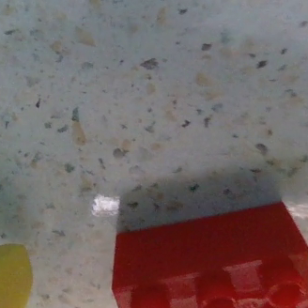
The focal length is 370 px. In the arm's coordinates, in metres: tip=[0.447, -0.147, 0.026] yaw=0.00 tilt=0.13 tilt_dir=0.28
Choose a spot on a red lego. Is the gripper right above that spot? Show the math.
Red lego: at (212, 279)
Spot straight below the gripper: (184, 267)
Offset right in the picture ≈ 0.006 m
Offset up in the picture ≈ 0.002 m
Picture right, in the arm's axes = (cos(yaw), sin(yaw)) = (cos(0.00), sin(0.00)) = (1.000, 0.000)
Picture up, in the arm's axes = (-sin(yaw), cos(yaw)) = (0.000, 1.000)
Move = offset right × picture right + offset up × picture up = 0.006 × (1.000, 0.000) + 0.002 × (0.000, 1.000) = (0.006, 0.002) m
Goal = tip + move = (0.447, -0.147) + (0.006, 0.002) = (0.453, -0.145) m
Distance to move = √(0.006² + 0.002²) = 0.006 m
Lined up (within 0.02 m)? 0.006 < 0.02, so yes
